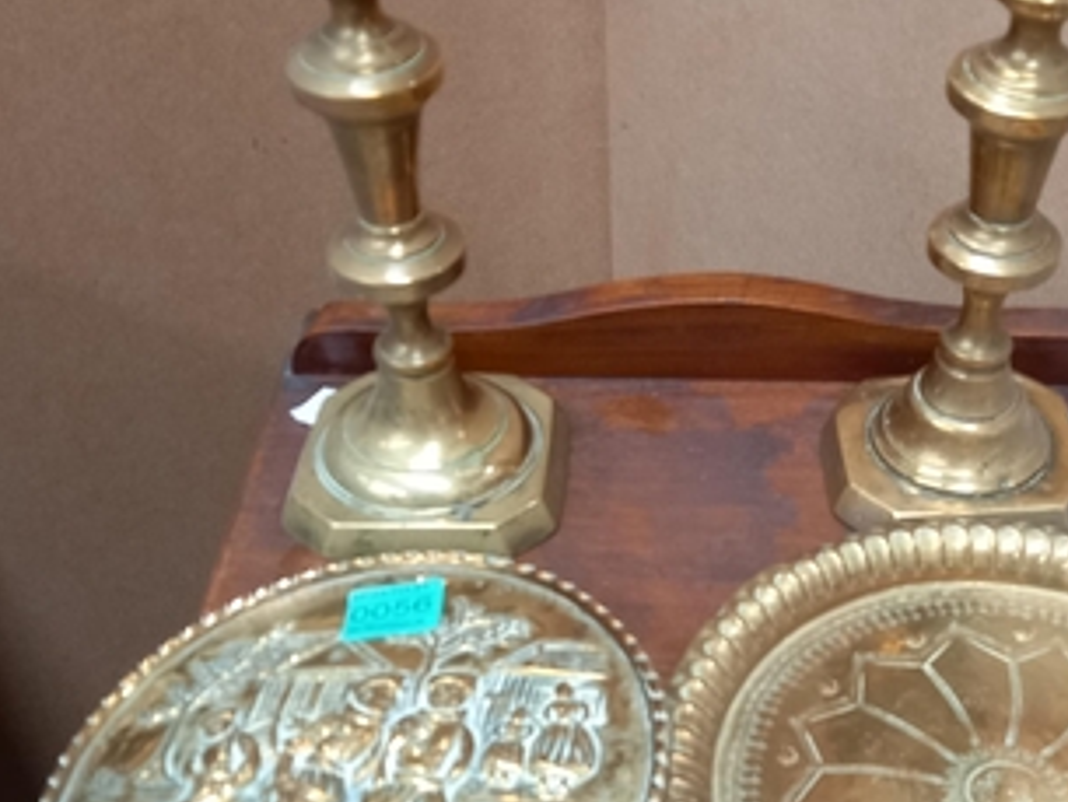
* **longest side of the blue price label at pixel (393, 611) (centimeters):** 3.5
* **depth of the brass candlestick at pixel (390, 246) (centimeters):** 82.8
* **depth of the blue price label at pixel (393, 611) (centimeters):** 82.0
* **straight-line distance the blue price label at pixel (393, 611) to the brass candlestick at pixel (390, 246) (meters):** 0.126
